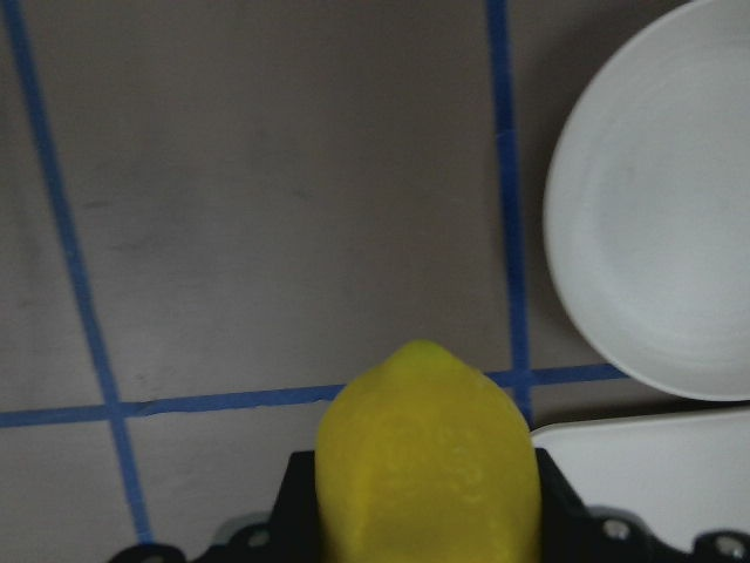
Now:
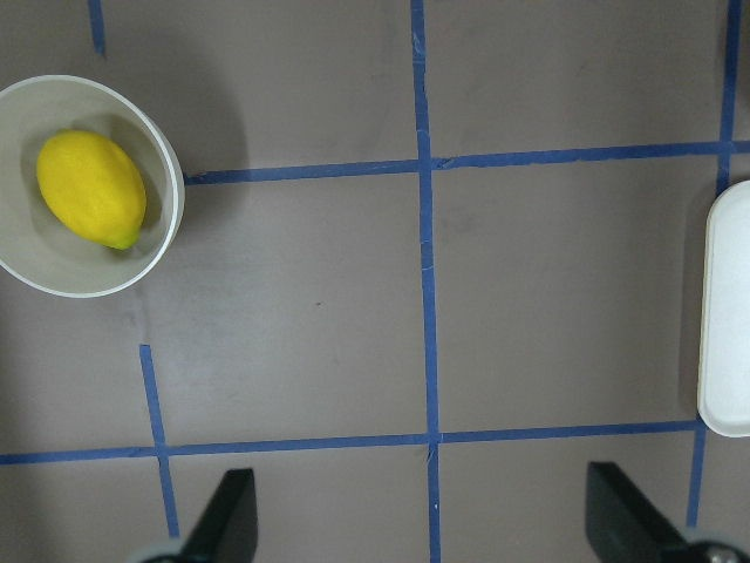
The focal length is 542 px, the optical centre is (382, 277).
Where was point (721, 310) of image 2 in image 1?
out of view
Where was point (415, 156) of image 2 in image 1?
[100, 401]
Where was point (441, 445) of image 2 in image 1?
out of view
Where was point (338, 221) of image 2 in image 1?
[15, 480]
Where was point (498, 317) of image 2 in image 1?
out of view
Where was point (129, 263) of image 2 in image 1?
out of view
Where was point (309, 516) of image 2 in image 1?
out of view
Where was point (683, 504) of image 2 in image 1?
out of view
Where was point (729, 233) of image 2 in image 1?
hidden
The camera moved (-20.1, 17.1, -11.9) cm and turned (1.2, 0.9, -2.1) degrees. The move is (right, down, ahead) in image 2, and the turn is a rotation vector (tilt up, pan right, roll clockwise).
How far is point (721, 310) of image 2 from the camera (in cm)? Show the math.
In image 1: out of view, so can't triangulate
Estimated depth ≈ 45.8 cm
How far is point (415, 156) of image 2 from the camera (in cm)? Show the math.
In image 1: (100, 401)
Lens distortion: small
With the camera's turn undone = (100, 401) rotated by (-1.2, -0.9, 2.1) degrees = (83, 403)
Disparity in x = 83 - 415 = -332 px
Pixels from centre = 83 - 382 = -299 px
Depth = (focal length * move right - pixels from centre * move ahead) / disparity = (542 * (-20.1) - (-299) * (-11.9)) / (-332) = (-10894.2 - 3558.1) / (-332) = -14452.3 / (-332) = 43.5 cm
